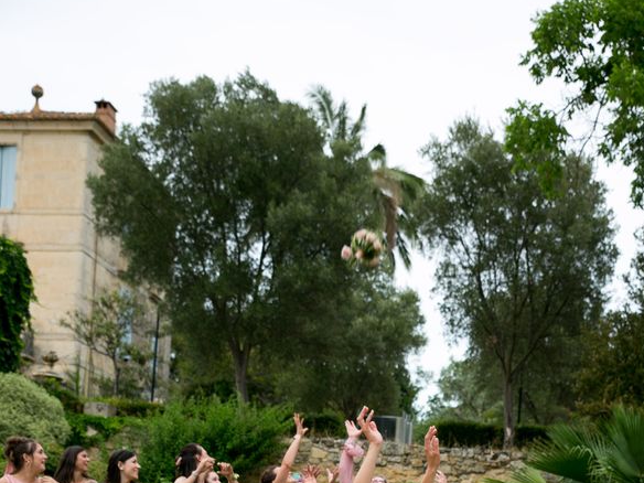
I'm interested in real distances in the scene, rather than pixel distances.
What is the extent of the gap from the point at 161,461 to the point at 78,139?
1762cm

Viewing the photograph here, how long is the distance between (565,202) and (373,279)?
9.94 metres

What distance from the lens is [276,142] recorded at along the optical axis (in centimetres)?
3005

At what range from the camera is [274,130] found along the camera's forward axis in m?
30.0

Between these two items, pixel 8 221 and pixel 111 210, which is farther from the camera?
pixel 8 221

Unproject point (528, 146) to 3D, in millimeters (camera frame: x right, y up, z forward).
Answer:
(3623, 1672, 20991)

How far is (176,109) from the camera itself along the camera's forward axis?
30780 millimetres

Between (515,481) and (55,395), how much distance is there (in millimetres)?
14403

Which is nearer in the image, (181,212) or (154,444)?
(154,444)

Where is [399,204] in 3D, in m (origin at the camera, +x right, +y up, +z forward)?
(2.77, 1.32, 42.76)

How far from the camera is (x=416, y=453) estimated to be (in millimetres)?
24953

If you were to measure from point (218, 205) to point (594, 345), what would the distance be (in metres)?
9.89

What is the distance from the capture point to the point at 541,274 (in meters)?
32.5

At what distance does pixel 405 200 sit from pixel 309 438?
18409 mm

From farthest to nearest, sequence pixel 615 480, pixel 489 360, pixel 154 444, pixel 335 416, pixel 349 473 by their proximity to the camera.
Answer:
1. pixel 489 360
2. pixel 335 416
3. pixel 154 444
4. pixel 615 480
5. pixel 349 473

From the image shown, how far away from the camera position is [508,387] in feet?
106

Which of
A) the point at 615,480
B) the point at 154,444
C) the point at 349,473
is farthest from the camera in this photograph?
the point at 154,444

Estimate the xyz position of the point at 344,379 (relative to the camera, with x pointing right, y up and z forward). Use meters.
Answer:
(0.69, -4.22, 36.50)

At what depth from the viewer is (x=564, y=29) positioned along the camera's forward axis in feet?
68.4

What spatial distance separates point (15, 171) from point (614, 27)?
73.5ft

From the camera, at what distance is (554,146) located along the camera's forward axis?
68.9ft

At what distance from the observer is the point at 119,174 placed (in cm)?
3099

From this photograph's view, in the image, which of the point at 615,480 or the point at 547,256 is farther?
the point at 547,256
